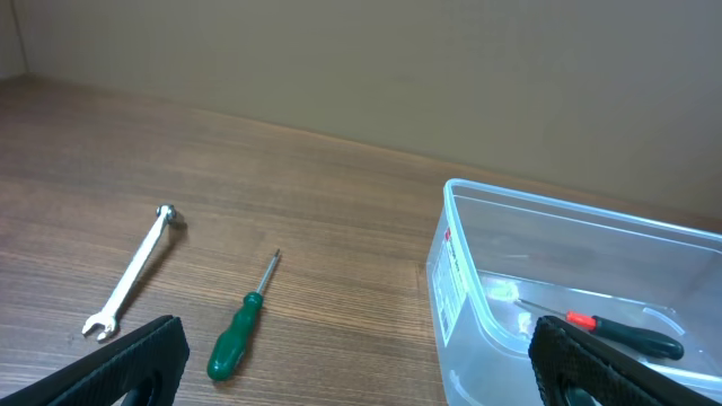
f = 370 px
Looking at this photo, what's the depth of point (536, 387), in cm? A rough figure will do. 22
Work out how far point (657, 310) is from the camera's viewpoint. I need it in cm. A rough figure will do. 40
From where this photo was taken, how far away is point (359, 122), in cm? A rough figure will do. 60
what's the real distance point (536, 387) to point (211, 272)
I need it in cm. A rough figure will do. 26
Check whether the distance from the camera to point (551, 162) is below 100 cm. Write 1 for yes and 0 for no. 1
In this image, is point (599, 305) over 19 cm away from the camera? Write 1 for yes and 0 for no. 1
